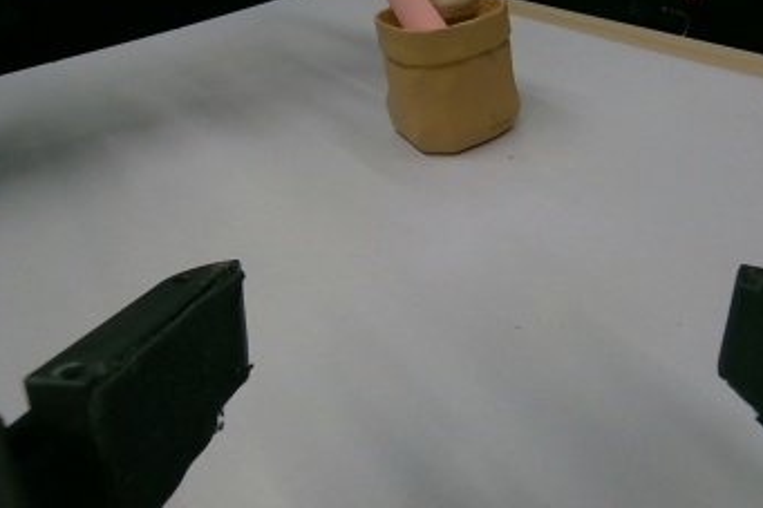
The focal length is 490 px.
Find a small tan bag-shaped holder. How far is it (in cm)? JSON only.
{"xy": [448, 66], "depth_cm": 26.6}
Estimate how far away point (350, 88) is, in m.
0.39
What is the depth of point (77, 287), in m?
0.25
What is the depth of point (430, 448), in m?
0.17
